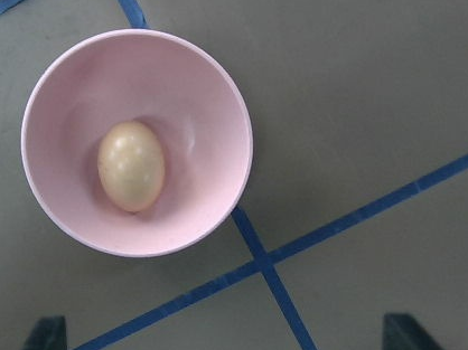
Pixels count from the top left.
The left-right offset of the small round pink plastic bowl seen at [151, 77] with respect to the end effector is 0.03 metres to the left.
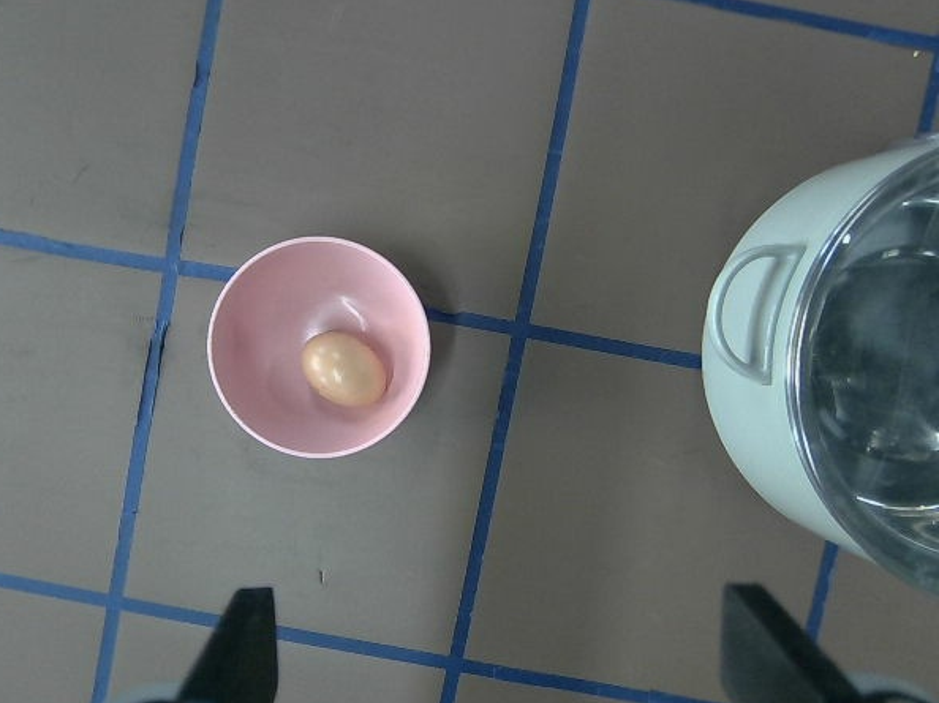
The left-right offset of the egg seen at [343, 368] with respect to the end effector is 0.07 metres to the left.
